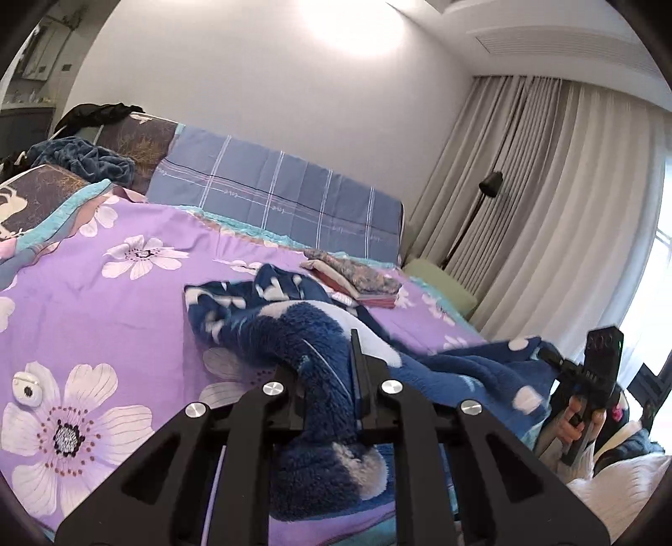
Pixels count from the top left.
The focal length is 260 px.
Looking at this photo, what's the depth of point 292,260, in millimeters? 1011 millimeters
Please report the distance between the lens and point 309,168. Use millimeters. 1337 millimeters
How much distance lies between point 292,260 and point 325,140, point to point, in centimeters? 87.1 centimeters
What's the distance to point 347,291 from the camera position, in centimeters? 75.4 centimeters
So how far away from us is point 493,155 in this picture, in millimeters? 1351 millimeters
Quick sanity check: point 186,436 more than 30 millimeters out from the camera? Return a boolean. True
